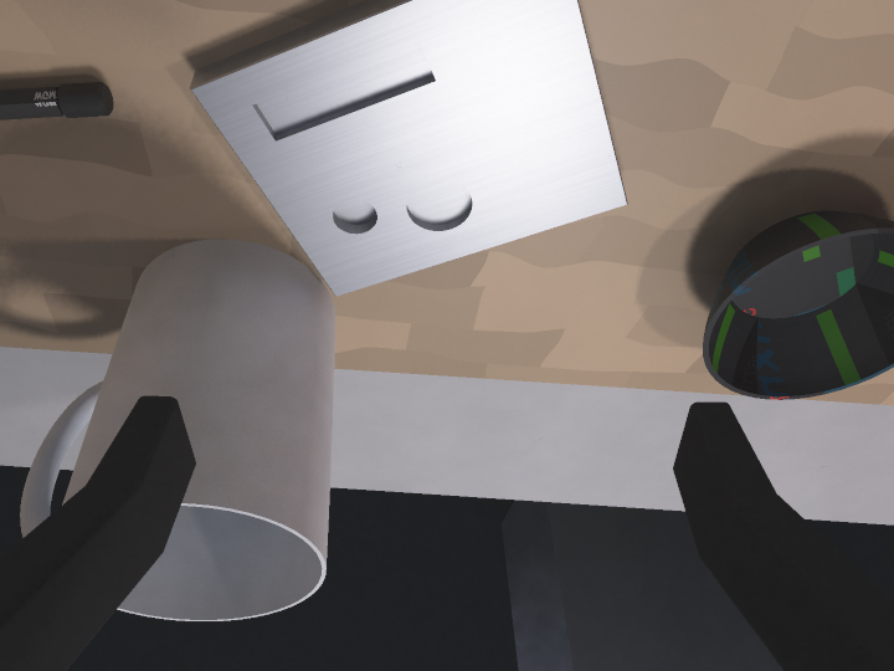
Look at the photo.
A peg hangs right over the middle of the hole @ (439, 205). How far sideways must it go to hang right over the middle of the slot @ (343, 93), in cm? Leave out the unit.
5

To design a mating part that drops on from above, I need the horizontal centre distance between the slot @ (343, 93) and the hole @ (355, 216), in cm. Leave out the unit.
5

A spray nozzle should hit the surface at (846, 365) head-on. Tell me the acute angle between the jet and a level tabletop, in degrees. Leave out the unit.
26

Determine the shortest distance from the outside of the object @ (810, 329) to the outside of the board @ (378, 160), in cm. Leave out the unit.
5

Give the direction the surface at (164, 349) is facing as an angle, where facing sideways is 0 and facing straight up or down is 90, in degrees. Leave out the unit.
1

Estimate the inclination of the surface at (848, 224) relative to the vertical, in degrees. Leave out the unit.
26

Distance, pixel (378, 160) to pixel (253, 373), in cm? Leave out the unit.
8

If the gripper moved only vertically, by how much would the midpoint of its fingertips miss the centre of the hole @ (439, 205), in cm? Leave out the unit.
5

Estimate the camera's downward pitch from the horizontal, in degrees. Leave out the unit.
42

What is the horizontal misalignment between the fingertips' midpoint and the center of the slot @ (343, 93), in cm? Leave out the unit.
2

